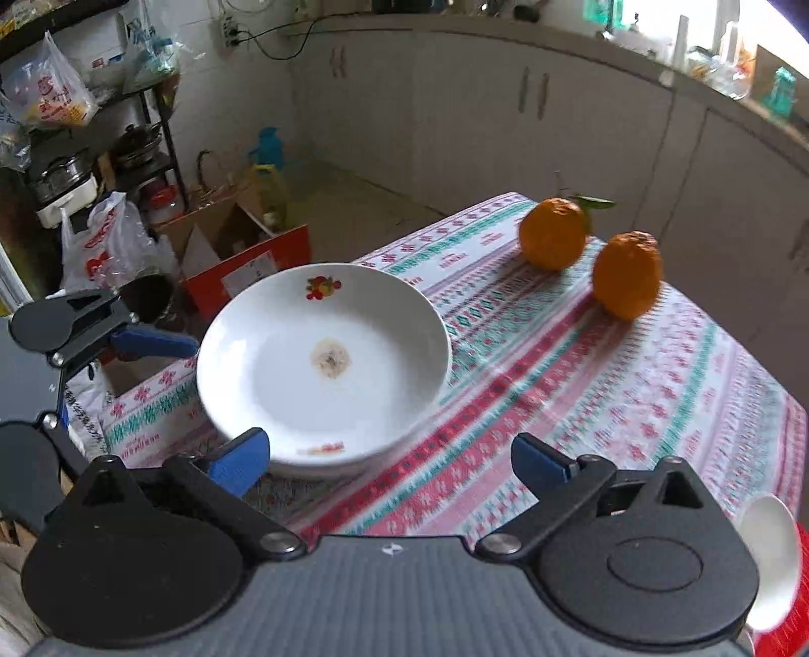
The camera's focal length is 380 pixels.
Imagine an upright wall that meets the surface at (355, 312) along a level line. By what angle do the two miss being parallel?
49 degrees
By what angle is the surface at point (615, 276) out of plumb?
10 degrees
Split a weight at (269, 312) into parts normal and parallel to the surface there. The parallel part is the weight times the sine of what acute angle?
59 degrees
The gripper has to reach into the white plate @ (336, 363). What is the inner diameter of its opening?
6.7 inches
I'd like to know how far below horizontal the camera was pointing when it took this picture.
47 degrees
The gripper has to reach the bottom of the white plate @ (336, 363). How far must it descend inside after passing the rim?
1.6 inches
